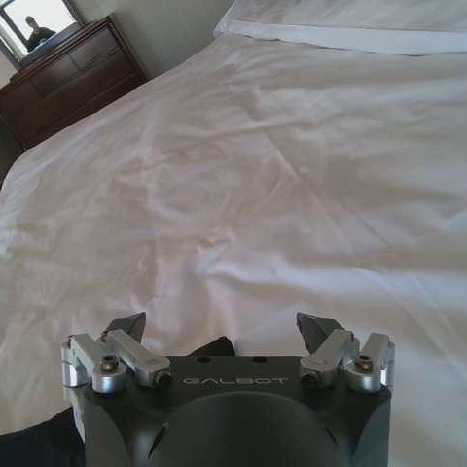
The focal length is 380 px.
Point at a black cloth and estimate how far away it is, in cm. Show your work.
Position in the image: (45, 33)
Opposite edges: (26, 45), (49, 29)
Size in pixels = √((49 − 26)² + (45 − 29)²) = 28 px
Real size ≈ 22.5 cm
Distance = focal length × real size ÷ size in pixels = 380 × 22.5 ÷ 28 = 305.4 cm
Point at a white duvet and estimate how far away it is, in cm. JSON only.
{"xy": [273, 180], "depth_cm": 56.5}
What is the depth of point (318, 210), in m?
0.443
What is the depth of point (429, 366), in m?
0.269
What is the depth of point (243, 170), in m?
0.637
